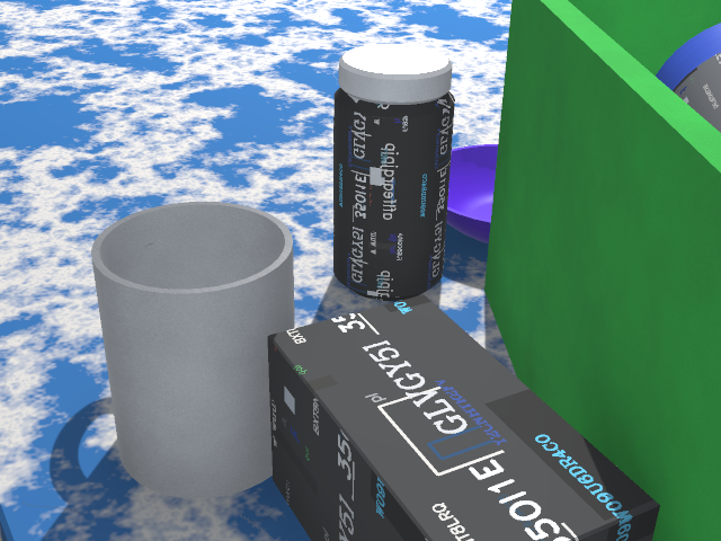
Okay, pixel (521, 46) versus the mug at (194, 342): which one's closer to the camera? mug at (194, 342)
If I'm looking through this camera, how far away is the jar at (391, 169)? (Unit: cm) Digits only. 45.6
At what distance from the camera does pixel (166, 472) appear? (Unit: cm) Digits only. 36.2
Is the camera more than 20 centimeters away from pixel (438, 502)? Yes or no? yes
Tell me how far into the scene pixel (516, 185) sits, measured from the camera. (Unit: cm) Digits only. 43.3
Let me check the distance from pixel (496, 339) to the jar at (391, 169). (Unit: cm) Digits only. 10.1
